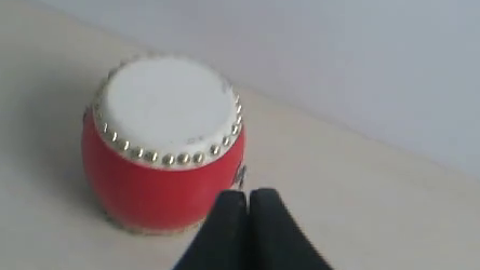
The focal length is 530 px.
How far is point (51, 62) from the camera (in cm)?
60.0
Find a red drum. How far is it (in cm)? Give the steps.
Pixel: (162, 121)
Edges: (163, 55), (163, 232)
Apparent size = 232 − 55 = 177 px
Actual size ≈ 15.1 cm
Distance = focal length × actual size ÷ apparent size = 530 × 15.1 ÷ 177 = 45.2 cm
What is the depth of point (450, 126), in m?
0.553
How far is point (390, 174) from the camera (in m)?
0.564
